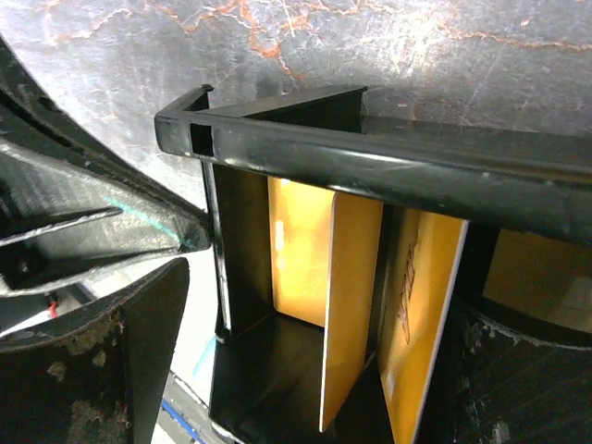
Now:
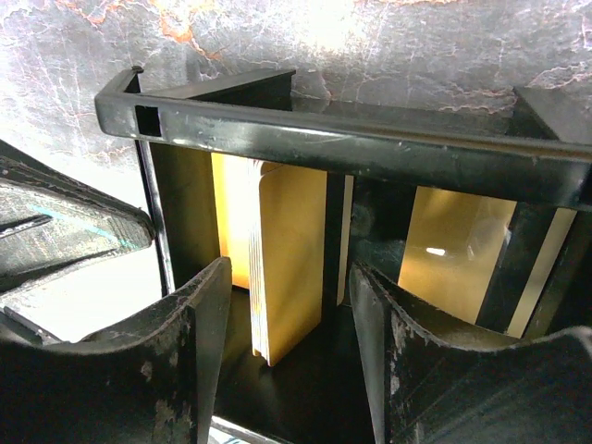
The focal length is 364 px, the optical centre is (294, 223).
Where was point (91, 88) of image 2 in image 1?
[173, 92]
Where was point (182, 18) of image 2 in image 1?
[273, 35]
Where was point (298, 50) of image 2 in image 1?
[391, 81]
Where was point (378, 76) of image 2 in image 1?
[479, 121]
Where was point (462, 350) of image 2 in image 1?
on the gripper
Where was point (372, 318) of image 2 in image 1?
on the gripper
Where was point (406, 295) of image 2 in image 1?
on the gripper
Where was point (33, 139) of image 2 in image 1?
[116, 131]
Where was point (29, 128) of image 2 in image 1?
[114, 120]
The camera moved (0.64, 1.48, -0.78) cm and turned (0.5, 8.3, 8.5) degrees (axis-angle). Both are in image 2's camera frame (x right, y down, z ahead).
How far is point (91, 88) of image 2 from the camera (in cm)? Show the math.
In image 1: (173, 92)
Lens distortion: small
Without the rotation = (173, 92) rotated by (-0.5, -8.3, -8.5) degrees = (92, 112)
Shift in y = 112 - 88 = 24 px
Pixels from centre = 112 - 223 = -111 px
Depth = (focal length * move down - pixels from centre * move ahead) / shift = (364 * 1.48 - (-111) * (-0.78)) / 24 = (538.72 - 86.58) / 24 = 452.14 / 24 = 18.8 cm
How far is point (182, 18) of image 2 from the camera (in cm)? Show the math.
In image 1: (273, 35)
Lens distortion: small
Without the rotation = (273, 35) rotated by (-0.5, -8.3, -8.5) degrees = (191, 44)
Shift in y = 44 - 18 = 26 px
Pixels from centre = 44 - 223 = -179 px
Depth = (focal length * move down - pixels from centre * move ahead) / shift = (364 * 1.48 - (-179) * (-0.78)) / 26 = (538.72 - 139.62) / 26 = 399.1 / 26 = 15.4 cm
